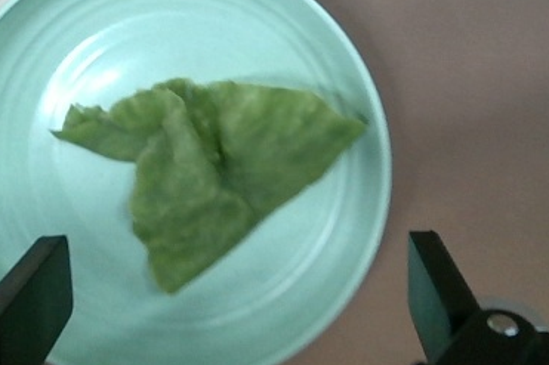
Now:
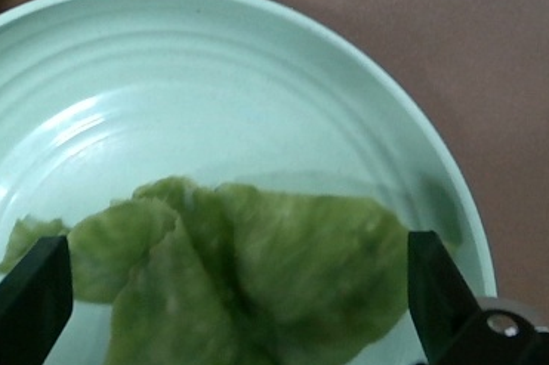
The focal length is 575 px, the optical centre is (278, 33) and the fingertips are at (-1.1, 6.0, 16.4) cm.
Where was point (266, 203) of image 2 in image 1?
[240, 91]
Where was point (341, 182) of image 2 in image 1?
[292, 82]
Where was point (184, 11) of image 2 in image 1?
out of view
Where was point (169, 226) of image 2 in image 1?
[175, 105]
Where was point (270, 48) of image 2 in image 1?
out of view
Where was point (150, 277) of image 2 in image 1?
[161, 141]
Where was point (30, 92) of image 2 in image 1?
[80, 17]
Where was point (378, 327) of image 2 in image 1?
[312, 174]
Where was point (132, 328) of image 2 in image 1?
[149, 174]
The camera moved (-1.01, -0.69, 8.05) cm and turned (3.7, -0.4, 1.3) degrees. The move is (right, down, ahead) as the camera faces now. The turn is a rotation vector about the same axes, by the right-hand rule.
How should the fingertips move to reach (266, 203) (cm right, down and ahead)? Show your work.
Match in image 1: (240, 91)
Lens distortion: small
Without the rotation = (240, 91) rotated by (-3.7, 0.4, -1.3) degrees = (245, 130)
Disparity in y = 130 - 203 = -73 px
Pixels from centre = 130 - 33 = 97 px
Depth = (focal length · move down - pixels from centre · move ahead) / disparity = (575 · (-0.69) - 97 · 8.05) / (-73) = (-396.75 - 780.85) / (-73) = -1177.6 / (-73) = 16.1 cm
Right of the camera = (x - centre x) · depth / focal length = (266 - 278) · 16.1 / 575 = -0.3 cm
Down from the camera = (y - centre y) · depth / focal length = (203 - 33) · 16.1 / 575 = 4.8 cm
From the fingertips = (right, down, depth) - fingertips = (-0.3, 4.8, 16.1) - (-1.1, 6.0, 16.4) = (0.8, -1.2, -0.3) cm
Would the fingertips close on that exact spot? maybe
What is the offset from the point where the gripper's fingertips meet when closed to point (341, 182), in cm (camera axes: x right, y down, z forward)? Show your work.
Match in image 1: (292, 82)
Lens distortion: small
Without the rotation = (292, 82) rotated by (-3.7, 0.4, -1.3) degrees = (298, 119)
Disparity in y = 119 - 182 = -63 px
Pixels from centre = 119 - 33 = 86 px
Depth = (focal length · move down - pixels from centre · move ahead) / disparity = (575 · (-0.69) - 86 · 8.05) / (-63) = (-396.75 - 692.3) / (-63) = -1089.05 / (-63) = 17.3 cm
Right of the camera = (x - centre x) · depth / focal length = (341 - 278) · 17.3 / 575 = 1.9 cm
Down from the camera = (y - centre y) · depth / focal length = (182 - 33) · 17.3 / 575 = 4.5 cm
From the fingertips = (right, down, depth) - fingertips = (1.9, 4.5, 17.3) - (-1.1, 6.0, 16.4) = (3.0, -1.5, 0.9) cm
Would the fingertips close on that exact spot? maybe
